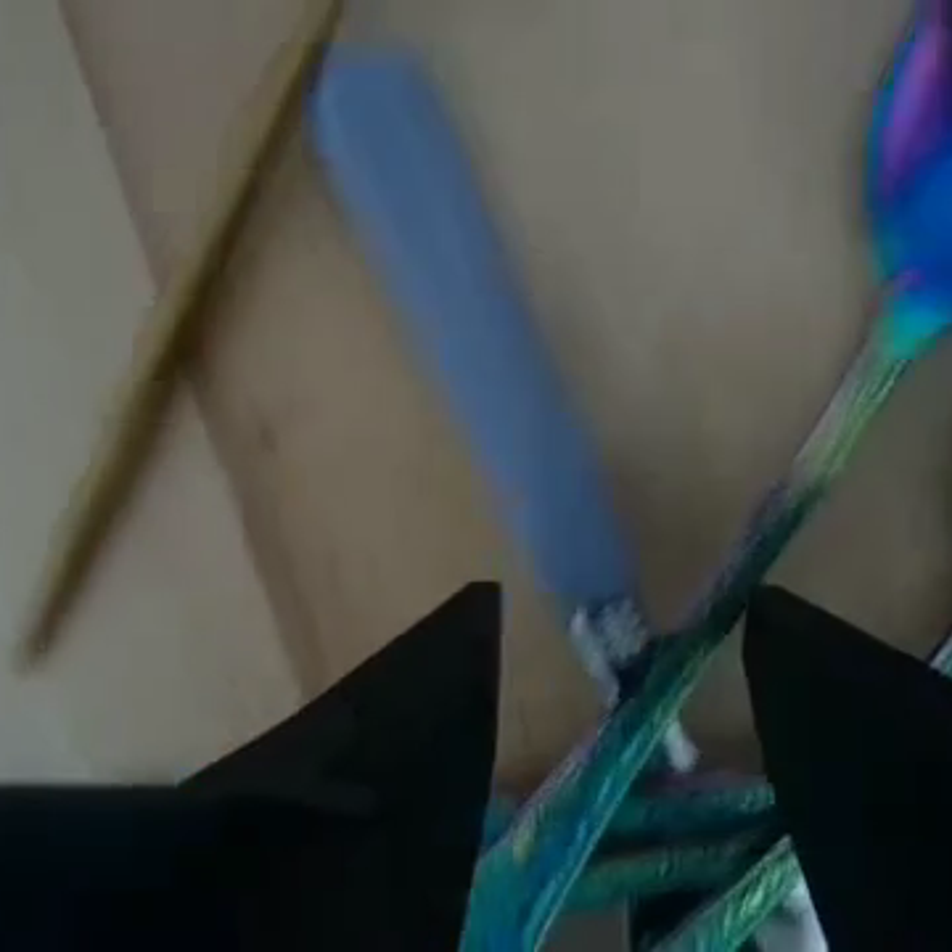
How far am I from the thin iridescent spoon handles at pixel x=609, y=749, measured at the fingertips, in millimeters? 21
